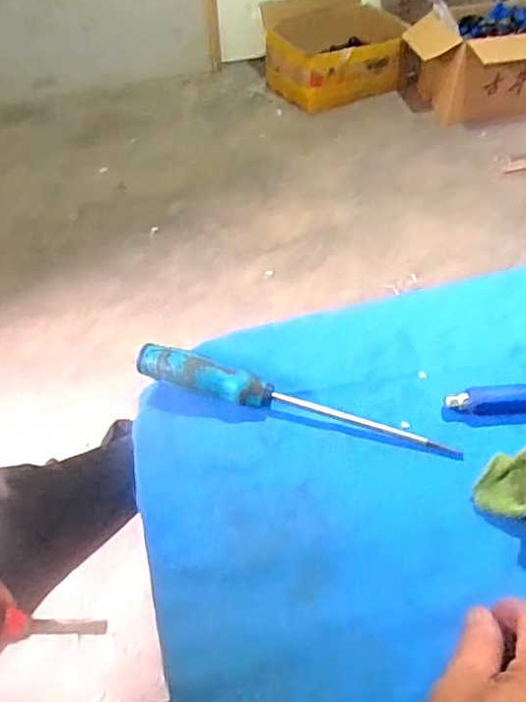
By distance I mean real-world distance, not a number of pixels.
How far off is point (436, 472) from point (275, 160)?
1550mm

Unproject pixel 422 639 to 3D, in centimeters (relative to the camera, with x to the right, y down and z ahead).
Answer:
(9.4, 16.7, 35.1)

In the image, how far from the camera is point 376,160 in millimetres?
1726

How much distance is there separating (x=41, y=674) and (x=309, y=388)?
70.6 cm

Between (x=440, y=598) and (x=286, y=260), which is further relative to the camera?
(x=286, y=260)

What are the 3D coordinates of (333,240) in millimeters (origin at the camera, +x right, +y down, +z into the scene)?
(183, -294, 1457)

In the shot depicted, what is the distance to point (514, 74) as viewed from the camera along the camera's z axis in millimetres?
1677

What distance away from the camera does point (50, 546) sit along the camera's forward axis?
2.494 feet

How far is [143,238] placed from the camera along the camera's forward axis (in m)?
1.520

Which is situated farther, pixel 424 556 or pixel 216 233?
pixel 216 233

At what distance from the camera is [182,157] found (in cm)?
165.8

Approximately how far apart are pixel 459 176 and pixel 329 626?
1547 mm

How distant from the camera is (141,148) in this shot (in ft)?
5.452

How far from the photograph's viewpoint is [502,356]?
471mm

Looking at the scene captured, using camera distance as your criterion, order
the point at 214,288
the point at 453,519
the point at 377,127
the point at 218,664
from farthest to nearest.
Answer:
the point at 377,127 → the point at 214,288 → the point at 453,519 → the point at 218,664

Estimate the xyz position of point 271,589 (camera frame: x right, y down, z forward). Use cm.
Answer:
(0.6, 14.7, 37.4)

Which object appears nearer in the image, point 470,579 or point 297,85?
point 470,579

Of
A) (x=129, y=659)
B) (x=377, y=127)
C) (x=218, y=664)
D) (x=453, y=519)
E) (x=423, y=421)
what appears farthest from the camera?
(x=377, y=127)

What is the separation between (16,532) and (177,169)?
1218mm

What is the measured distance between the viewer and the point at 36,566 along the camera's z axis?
74.2 cm

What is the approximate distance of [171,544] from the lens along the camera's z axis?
39.2 centimetres

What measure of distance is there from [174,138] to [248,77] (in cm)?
48.0

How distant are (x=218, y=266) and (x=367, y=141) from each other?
2.371 feet
